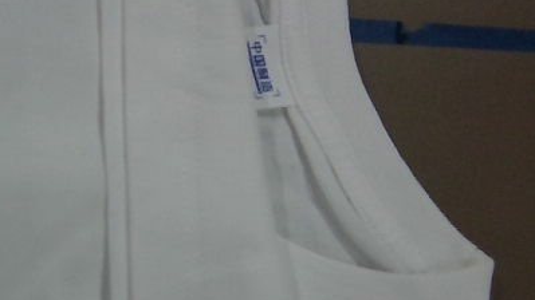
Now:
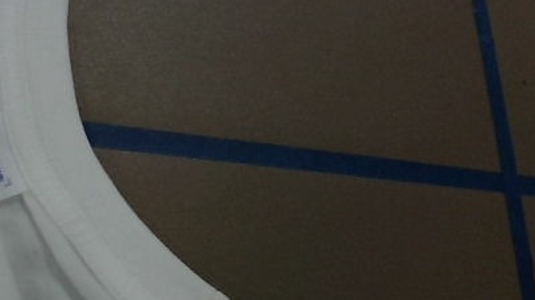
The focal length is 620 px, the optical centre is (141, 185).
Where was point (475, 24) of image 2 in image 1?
out of view
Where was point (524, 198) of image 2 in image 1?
out of view
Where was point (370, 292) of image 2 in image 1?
out of view
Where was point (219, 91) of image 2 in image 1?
out of view
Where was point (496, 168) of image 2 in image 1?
out of view
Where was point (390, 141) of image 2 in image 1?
out of view
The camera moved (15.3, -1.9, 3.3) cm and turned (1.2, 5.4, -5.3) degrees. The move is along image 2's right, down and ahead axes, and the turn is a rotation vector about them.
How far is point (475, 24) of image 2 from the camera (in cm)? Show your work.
Same point in image 1: out of view, so can't triangulate
Estimated depth ≈ 32.0 cm
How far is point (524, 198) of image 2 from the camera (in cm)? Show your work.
Same point in image 1: out of view, so can't triangulate
Estimated depth ≈ 29.6 cm
